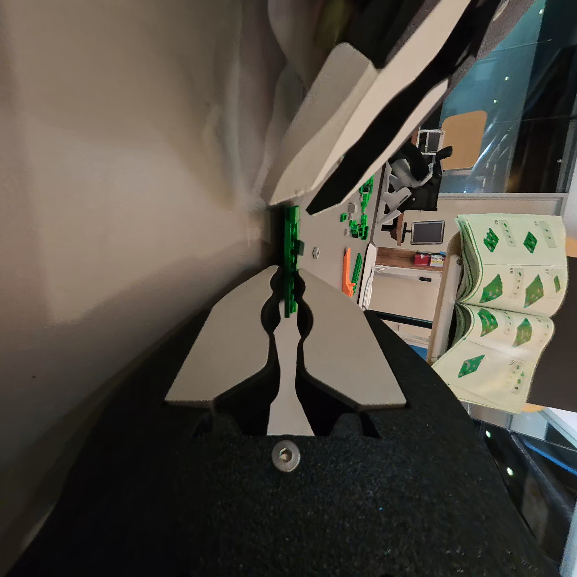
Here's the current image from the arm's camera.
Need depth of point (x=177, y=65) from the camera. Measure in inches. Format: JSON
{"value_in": 3}
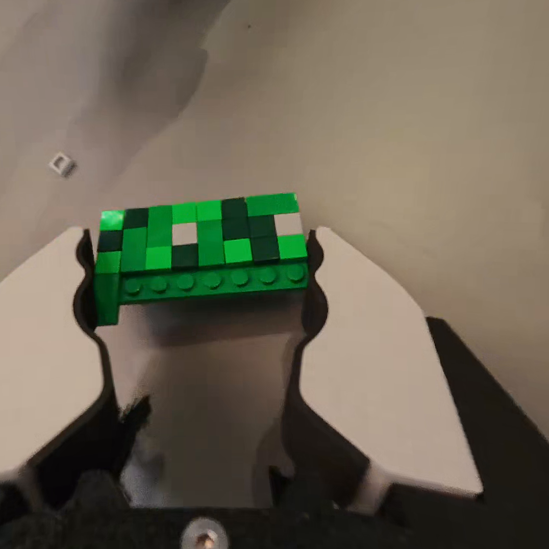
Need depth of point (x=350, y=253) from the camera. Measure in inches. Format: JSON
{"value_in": 5}
